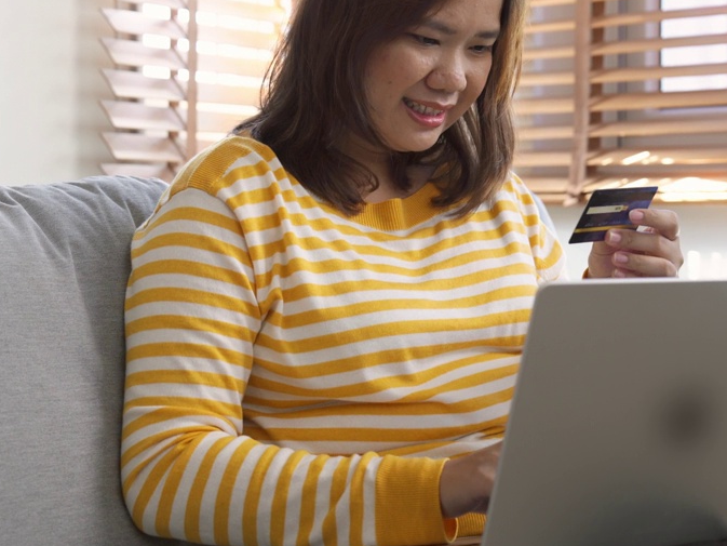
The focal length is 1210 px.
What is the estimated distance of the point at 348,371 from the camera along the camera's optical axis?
113 cm

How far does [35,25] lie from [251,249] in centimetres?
118

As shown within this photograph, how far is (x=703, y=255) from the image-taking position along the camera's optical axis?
7.79ft

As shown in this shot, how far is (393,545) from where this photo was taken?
99 centimetres

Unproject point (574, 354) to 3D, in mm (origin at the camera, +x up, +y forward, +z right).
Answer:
(-54, 807, 141)

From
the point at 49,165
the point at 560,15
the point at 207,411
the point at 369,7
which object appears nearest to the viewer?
the point at 207,411

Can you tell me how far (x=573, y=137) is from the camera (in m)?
2.47

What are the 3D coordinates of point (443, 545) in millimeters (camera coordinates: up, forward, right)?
(-224, 1007, 66)

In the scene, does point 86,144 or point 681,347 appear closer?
point 681,347

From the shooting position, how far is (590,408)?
83 cm

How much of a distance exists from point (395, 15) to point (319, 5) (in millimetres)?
93

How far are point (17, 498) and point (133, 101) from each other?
1419mm

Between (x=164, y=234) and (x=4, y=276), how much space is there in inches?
5.5

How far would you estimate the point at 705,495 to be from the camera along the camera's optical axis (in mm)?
955

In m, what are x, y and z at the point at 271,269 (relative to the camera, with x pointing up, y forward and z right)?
(0.00, 1.13, -0.08)

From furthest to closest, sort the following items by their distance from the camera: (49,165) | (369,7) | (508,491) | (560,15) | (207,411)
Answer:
(560,15) > (49,165) > (369,7) > (207,411) > (508,491)

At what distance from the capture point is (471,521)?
1.15m

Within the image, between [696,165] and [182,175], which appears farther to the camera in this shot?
[696,165]

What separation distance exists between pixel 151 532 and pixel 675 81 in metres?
1.79

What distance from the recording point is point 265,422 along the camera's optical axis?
1.14 m

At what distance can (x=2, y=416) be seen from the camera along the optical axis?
3.29 feet

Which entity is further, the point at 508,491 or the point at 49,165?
the point at 49,165

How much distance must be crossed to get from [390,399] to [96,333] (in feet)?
0.89
